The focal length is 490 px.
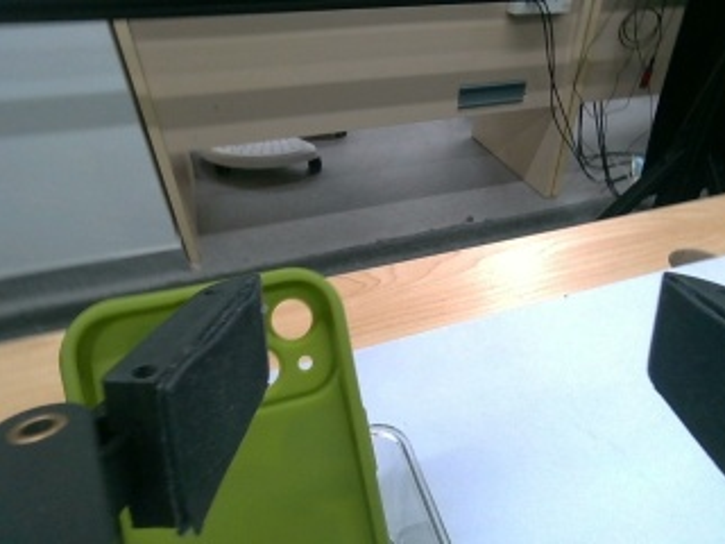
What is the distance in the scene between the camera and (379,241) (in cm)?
149.7

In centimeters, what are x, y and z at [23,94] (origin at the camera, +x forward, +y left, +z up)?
(107.8, 69.7, 36.8)

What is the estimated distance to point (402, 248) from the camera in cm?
146.5

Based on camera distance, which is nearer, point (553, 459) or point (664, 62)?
point (553, 459)

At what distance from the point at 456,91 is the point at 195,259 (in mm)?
870

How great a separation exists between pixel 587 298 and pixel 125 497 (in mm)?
311

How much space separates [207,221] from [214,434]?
5.334 ft

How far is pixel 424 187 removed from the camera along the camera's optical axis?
5.799 ft

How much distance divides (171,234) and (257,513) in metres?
1.309

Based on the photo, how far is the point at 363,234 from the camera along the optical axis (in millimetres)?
1531

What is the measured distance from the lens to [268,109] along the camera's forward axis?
127.2cm

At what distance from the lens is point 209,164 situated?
6.382ft

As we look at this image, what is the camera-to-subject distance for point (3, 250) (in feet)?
4.144

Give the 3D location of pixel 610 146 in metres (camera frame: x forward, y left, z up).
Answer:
(1.627, -0.860, 0.437)

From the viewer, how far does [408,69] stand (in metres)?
1.297

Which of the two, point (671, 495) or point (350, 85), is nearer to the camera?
point (671, 495)

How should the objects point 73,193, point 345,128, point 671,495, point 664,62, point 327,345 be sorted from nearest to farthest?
point 327,345, point 671,495, point 73,193, point 345,128, point 664,62

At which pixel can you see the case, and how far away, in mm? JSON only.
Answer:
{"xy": [300, 452], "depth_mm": 152}
